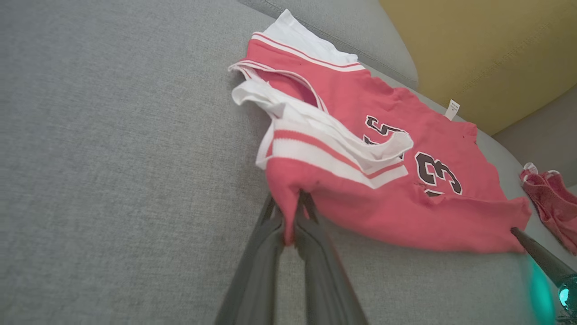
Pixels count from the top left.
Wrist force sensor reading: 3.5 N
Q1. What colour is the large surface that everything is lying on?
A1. The surface is grey.

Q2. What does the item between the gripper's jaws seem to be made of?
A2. Fabric

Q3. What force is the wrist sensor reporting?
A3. The wrist force sensor is reporting 3.5 N.

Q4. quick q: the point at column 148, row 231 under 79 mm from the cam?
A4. No.

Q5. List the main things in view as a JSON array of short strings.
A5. ["sports jersey", "sofa", "cushion", "gripper jaws", "crumpled cloth", "dark pointed object with a glowing light"]

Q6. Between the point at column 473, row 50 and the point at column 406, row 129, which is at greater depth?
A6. The point at column 473, row 50.

